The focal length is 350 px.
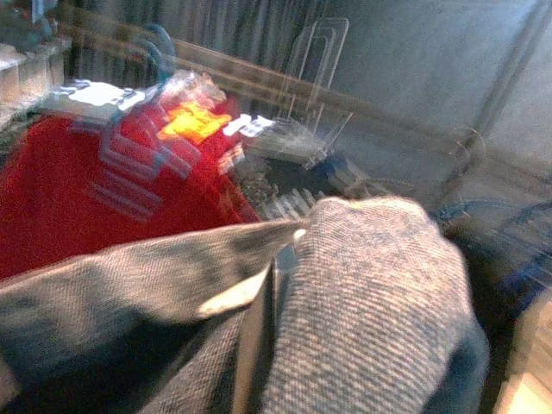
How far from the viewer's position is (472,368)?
81mm

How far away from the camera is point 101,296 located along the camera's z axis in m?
0.101

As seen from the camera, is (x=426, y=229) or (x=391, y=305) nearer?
(x=391, y=305)

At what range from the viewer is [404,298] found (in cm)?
6.0

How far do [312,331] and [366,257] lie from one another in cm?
1.9

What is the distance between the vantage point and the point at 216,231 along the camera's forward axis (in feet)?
0.413

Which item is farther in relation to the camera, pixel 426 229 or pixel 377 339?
pixel 426 229

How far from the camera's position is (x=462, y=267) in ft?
0.247

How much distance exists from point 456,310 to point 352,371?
0.083 ft

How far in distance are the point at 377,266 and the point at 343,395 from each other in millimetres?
24

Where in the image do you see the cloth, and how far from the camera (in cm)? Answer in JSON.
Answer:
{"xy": [371, 302], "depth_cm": 6.0}

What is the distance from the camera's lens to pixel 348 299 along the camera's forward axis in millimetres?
61

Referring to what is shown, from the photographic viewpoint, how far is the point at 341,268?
0.218ft

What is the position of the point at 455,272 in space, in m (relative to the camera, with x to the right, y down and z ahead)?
(0.038, 0.014, 0.072)

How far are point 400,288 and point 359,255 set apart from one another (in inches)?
0.41

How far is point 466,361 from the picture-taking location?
0.074m

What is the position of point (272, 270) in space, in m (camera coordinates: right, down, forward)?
(-0.001, 0.013, 0.072)
